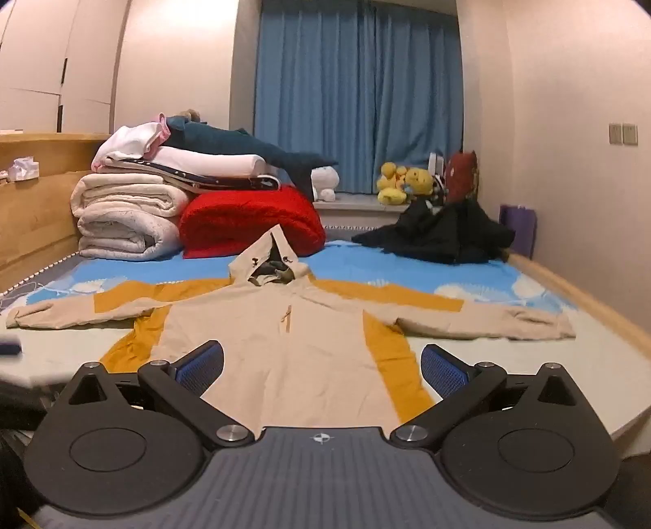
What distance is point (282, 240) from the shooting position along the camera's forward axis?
1.015m

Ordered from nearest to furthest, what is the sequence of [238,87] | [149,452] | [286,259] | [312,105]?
[149,452]
[286,259]
[238,87]
[312,105]

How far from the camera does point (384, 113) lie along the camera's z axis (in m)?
2.143

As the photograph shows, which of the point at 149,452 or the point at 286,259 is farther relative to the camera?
the point at 286,259

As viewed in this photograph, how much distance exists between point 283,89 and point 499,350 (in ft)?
7.554

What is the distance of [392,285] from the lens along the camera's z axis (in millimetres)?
870

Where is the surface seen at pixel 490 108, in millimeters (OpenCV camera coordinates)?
(1045, -1031, 1486)

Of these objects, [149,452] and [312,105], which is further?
[312,105]

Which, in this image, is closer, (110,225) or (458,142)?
(110,225)

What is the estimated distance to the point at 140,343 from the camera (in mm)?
518

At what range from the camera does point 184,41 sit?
1.299m

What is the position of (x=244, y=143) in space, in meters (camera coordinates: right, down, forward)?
(-0.355, -0.589, 1.260)

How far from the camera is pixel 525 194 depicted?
148.3cm

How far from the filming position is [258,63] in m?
1.954

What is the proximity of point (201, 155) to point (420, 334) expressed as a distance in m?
1.142

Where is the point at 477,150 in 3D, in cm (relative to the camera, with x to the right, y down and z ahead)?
(95.9, -76.8, 160.7)

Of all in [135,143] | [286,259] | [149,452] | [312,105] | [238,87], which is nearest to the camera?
[149,452]

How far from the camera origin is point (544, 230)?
1.337m

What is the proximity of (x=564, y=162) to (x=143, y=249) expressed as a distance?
2050mm

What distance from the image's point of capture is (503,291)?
2.868ft

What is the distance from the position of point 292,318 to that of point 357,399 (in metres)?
0.300

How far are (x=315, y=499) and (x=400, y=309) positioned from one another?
2.338 feet

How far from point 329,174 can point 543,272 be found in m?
1.246
